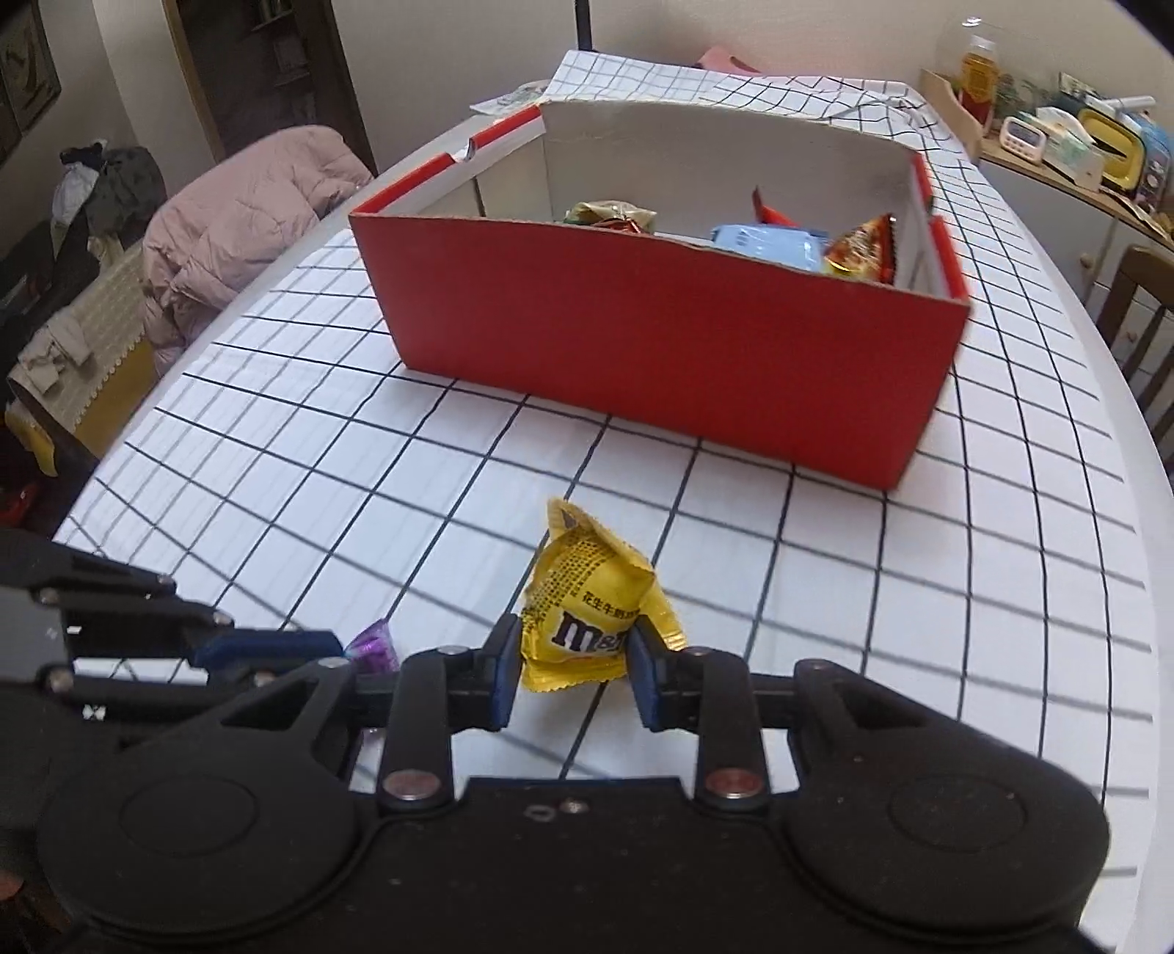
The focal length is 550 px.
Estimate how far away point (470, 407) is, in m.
0.289
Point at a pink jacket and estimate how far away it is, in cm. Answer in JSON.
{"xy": [213, 236], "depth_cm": 79.0}
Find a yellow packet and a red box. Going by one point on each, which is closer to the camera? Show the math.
Yellow packet: at (588, 588), depth ≈ 13.6 cm
Red box: at (821, 372), depth ≈ 19.1 cm
Compare the depths: 13.6 < 19.1
Closer: yellow packet
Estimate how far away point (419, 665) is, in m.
0.091
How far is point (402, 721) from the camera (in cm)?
7.1
